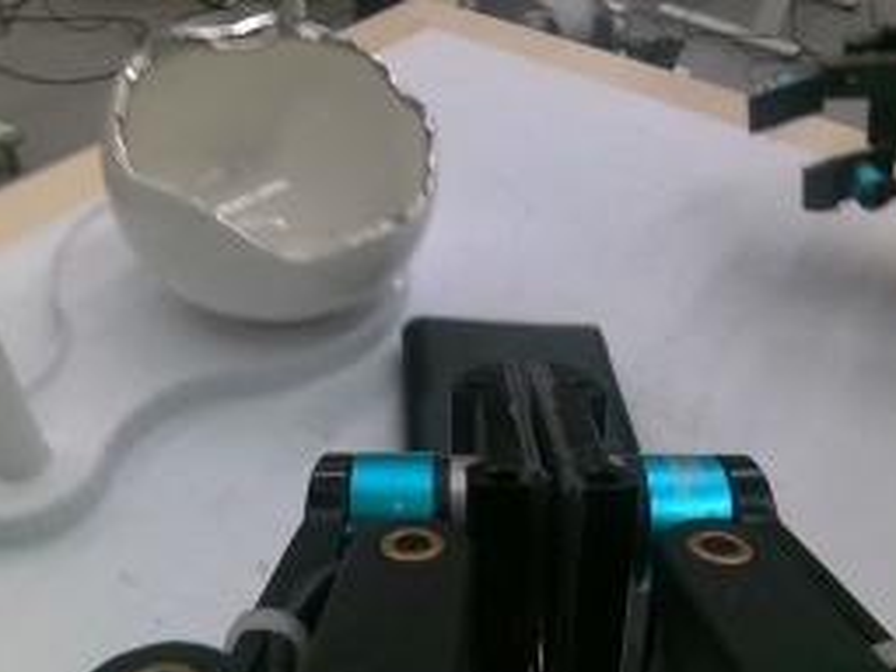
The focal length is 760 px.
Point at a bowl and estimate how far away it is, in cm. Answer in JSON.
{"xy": [267, 131], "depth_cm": 35.3}
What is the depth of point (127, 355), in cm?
31.8
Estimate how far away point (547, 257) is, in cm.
42.0
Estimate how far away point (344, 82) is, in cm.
34.0
